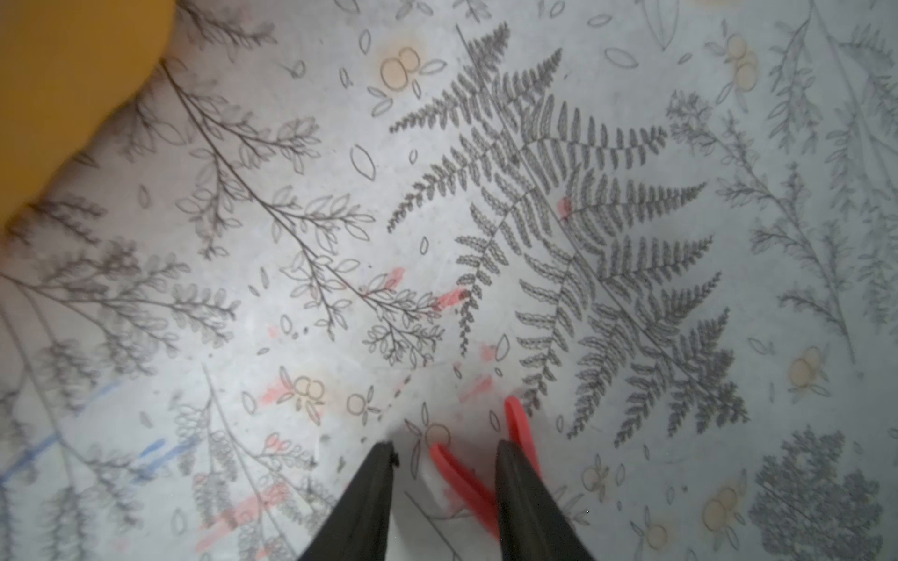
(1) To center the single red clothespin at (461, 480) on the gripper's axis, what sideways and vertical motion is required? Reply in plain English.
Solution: Move the gripper 5 millimeters right and 9 millimeters down.
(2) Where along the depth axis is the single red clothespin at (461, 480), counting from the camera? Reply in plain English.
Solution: Roughly 99 millimeters.
